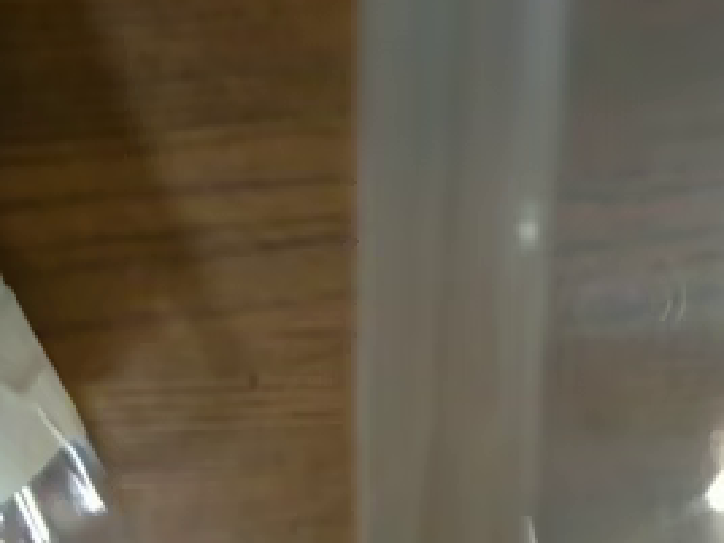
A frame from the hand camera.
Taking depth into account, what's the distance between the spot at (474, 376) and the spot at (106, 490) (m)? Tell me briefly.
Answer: Estimated: 0.07 metres.
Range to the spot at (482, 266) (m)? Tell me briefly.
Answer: Its depth is about 0.14 metres.
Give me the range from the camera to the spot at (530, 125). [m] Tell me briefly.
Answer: Somewhere near 0.13 metres.
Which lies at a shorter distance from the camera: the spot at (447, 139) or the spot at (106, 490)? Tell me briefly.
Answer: Going with the spot at (447, 139).
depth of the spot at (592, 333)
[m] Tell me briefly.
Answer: 0.14 metres, roughly.
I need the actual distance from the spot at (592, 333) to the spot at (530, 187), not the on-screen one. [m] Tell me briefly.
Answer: 0.03 metres
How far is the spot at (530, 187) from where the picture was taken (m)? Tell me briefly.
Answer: Looks like 0.13 metres.
